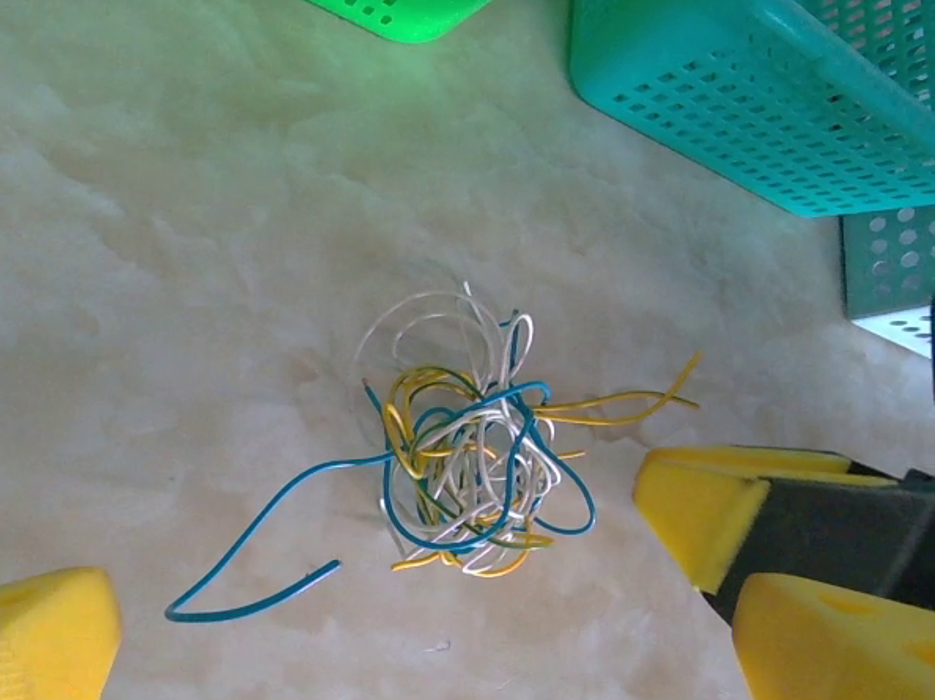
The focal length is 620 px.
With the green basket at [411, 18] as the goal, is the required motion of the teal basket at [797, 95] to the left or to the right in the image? left
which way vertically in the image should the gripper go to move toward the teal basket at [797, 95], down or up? up
